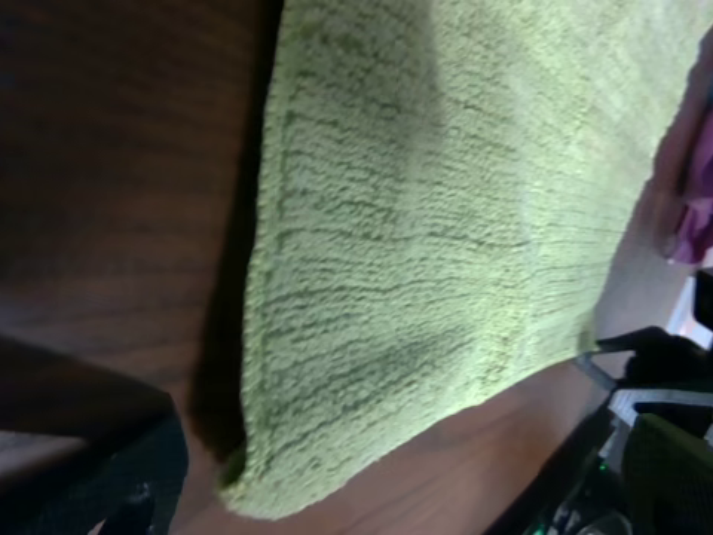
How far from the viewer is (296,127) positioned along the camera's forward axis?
0.305 ft

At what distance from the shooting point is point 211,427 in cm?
10.8

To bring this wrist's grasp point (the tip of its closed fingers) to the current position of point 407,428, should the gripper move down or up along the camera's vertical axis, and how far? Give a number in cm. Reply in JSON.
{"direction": "down", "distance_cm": 2.2}

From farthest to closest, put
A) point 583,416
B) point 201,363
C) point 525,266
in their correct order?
point 583,416
point 525,266
point 201,363

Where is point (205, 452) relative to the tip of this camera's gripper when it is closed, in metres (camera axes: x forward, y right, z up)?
(0.016, -0.041, -0.007)

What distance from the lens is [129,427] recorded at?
0.289 feet

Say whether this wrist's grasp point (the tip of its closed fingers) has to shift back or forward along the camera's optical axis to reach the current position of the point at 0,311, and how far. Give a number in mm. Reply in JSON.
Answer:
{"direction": "back", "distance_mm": 24}

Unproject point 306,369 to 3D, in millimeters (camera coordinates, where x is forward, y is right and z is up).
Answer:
(114, -11, -24)

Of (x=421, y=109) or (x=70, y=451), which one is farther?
(x=421, y=109)

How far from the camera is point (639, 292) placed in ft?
1.56

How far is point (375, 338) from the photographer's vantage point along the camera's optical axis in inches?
5.38

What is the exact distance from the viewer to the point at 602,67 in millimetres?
189

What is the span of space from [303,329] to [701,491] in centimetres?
7.9

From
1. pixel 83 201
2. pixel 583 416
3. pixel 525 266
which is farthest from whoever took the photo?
pixel 583 416

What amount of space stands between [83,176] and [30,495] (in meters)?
0.04

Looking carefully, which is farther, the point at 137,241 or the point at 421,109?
the point at 421,109

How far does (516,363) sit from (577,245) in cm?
7.3

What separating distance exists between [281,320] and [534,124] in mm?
117

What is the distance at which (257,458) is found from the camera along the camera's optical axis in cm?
10.2

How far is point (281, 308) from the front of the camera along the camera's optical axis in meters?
0.10

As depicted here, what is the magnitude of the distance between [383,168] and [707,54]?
356 millimetres

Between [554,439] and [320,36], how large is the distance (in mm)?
424

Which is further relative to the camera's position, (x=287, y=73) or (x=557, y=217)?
(x=557, y=217)

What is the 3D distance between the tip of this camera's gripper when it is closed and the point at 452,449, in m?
0.15

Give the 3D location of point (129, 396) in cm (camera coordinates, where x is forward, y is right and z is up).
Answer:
(9.1, -4.1, -2.3)

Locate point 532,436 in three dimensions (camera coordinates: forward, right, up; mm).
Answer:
(348, 131, -126)

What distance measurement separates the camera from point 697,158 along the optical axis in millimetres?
406
